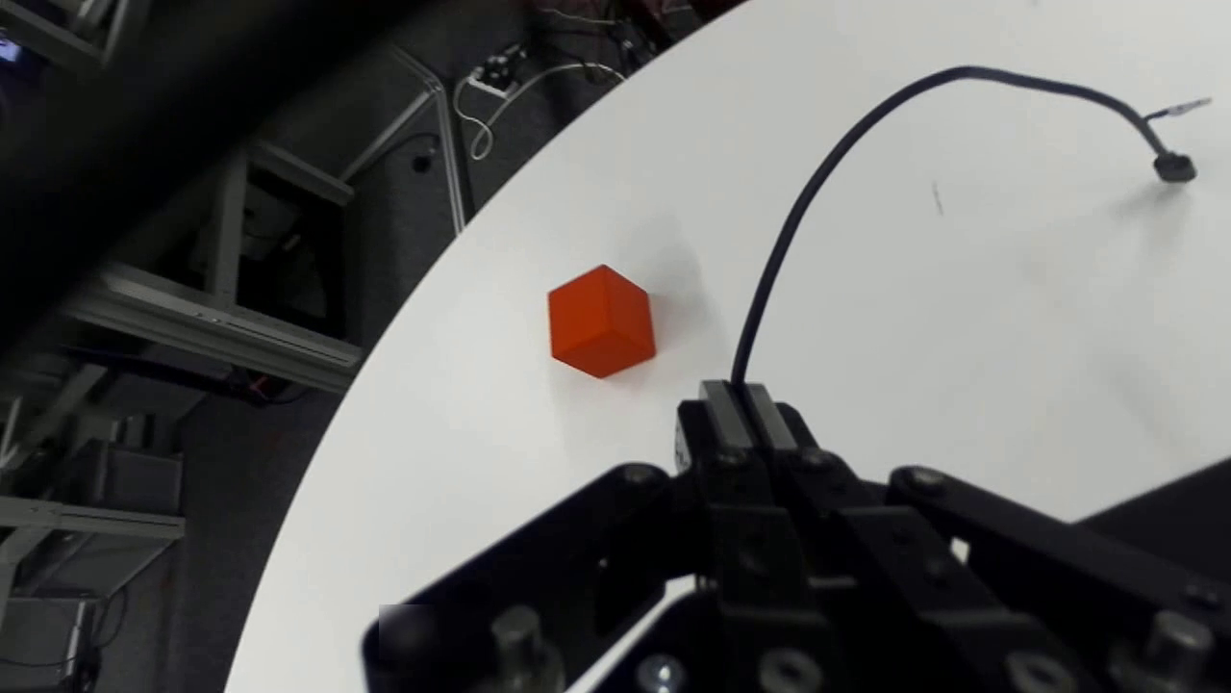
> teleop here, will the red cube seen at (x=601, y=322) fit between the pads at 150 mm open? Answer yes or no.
Yes
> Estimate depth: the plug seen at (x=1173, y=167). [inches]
12.1 in
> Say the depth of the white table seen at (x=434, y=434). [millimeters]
620 mm
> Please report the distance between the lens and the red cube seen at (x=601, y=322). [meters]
0.446 m
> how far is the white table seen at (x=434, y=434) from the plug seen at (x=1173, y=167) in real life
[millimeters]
535 mm
